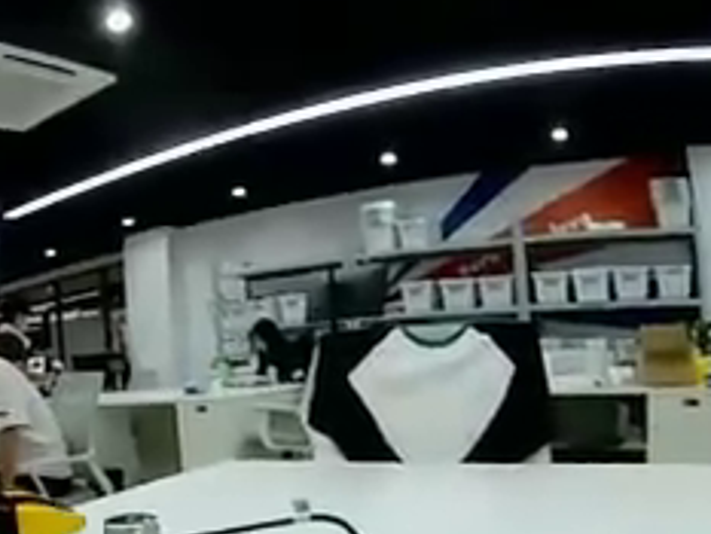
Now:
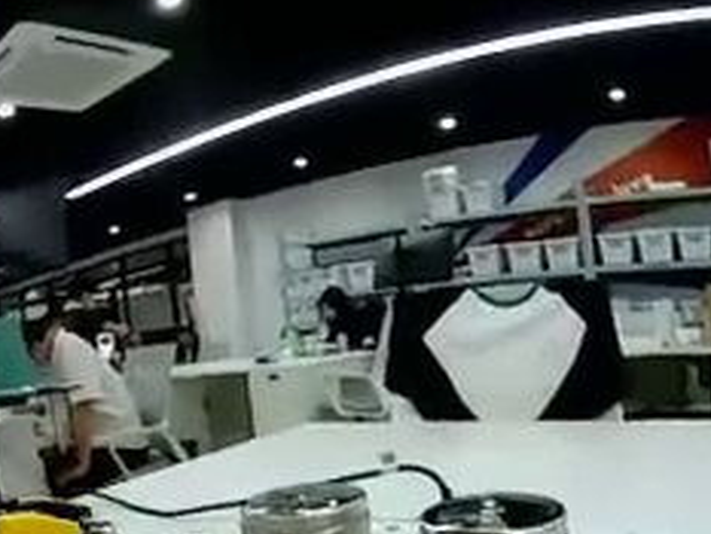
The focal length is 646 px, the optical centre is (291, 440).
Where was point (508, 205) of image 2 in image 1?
[444, 242]
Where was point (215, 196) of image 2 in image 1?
[152, 223]
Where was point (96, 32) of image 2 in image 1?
[43, 51]
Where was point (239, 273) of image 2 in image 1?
[173, 301]
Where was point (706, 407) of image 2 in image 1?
[637, 446]
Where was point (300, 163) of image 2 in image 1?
[239, 192]
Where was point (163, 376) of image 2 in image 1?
[90, 404]
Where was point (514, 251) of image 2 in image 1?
[447, 288]
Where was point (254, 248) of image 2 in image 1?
[189, 277]
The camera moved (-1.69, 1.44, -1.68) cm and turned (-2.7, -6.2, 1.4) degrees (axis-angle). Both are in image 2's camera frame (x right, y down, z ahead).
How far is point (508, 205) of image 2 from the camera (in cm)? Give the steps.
Same point in image 1: (444, 242)
Lens distortion: too large to triangulate
Estimated depth ≈ 490.5 cm
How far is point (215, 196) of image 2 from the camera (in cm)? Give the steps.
Same point in image 1: (152, 223)
Lens distortion: too large to triangulate
Estimated depth ≈ 593.0 cm
